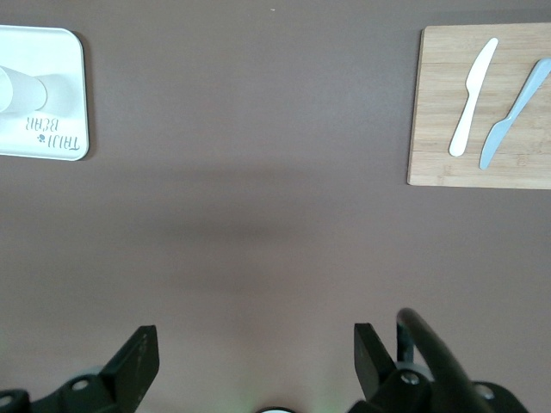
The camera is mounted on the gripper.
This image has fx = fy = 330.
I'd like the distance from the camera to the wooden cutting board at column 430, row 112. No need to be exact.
~20 inches.
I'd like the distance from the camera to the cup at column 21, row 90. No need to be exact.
~21 inches.
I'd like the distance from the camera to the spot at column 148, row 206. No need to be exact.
~24 inches.
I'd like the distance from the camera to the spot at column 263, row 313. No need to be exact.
~25 inches.
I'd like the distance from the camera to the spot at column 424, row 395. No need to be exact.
~4 inches.
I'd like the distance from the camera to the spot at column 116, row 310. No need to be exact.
~27 inches.
